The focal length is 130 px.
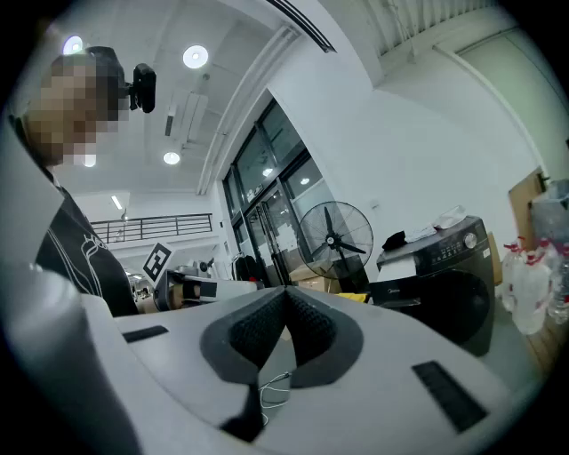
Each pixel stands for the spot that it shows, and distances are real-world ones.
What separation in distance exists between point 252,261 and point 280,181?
221.2 centimetres

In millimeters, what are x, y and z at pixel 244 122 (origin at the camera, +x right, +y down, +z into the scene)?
(-1151, -2930, 3182)

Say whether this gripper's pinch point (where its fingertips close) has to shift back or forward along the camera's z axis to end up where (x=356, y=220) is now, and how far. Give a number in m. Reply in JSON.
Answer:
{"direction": "forward", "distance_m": 1.147}

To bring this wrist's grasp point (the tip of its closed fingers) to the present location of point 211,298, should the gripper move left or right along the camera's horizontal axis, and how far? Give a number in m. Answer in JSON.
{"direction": "left", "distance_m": 0.091}

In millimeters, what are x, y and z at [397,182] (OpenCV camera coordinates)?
(1129, -428, 1077)

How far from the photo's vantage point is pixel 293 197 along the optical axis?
2.750 m

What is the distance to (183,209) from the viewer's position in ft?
15.806

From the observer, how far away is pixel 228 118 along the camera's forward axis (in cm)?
320.4

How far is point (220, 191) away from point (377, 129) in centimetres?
531.8

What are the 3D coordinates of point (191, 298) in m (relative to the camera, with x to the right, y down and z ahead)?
(-0.130, 0.102, 0.153)

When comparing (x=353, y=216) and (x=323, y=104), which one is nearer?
(x=353, y=216)

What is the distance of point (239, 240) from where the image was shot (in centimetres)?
462.0

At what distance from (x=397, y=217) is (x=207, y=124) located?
5.377 m

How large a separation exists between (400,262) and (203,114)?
529.2 cm

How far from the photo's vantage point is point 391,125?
100.3cm

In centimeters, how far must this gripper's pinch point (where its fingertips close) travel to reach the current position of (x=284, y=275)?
298.2

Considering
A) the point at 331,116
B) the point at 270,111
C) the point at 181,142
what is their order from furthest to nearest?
the point at 181,142 → the point at 270,111 → the point at 331,116

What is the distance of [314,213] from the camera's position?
1447mm

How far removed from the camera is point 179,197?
15.906 ft

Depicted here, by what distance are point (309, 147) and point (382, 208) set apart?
1324 mm

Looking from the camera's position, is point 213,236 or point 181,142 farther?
point 213,236

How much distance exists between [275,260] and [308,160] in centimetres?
226.2

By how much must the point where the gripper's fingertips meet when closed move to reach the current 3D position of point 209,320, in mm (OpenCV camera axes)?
(-27, -11, -58)

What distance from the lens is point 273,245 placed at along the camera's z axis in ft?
10.257

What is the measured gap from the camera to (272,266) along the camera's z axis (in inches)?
127.53

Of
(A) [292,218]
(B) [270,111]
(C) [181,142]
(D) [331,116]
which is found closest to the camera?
(D) [331,116]

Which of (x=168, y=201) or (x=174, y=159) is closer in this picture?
(x=174, y=159)
